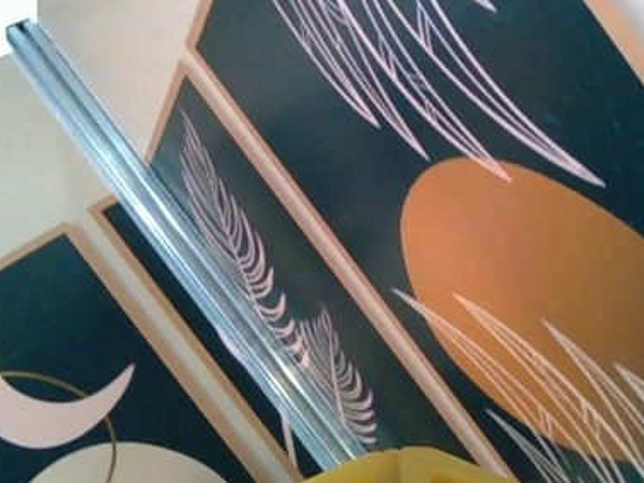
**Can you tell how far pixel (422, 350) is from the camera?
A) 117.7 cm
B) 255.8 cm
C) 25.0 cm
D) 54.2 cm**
D

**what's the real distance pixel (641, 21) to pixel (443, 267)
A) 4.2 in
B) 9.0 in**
B

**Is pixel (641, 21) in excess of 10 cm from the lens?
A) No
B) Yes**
B

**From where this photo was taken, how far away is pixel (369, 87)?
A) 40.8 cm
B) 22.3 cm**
A

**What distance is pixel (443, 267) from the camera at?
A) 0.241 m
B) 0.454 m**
B

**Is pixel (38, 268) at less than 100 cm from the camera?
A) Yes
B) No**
A

